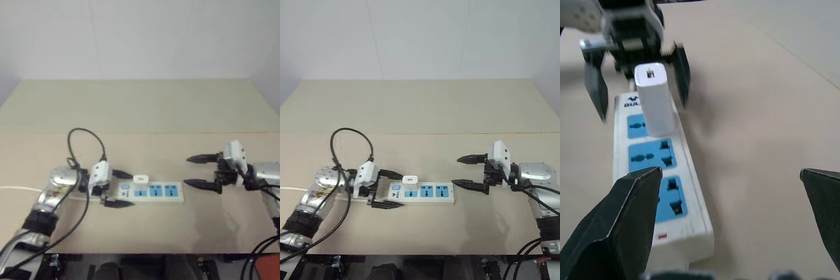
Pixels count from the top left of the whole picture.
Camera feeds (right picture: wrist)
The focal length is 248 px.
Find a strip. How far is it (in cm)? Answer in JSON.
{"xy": [665, 194], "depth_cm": 15.7}
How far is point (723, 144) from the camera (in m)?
0.23
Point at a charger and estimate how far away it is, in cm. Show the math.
Position in the image: (655, 100)
Opposite edges: (647, 63), (663, 136)
Size in pixels = √((663 − 647)² + (136 − 63)²) = 75 px
Real size ≈ 5.8 cm
Depth = focal length × real size ÷ size in pixels = 248 × 5.8 ÷ 75 = 19.2 cm
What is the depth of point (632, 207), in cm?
6.8
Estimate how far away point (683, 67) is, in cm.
24.4
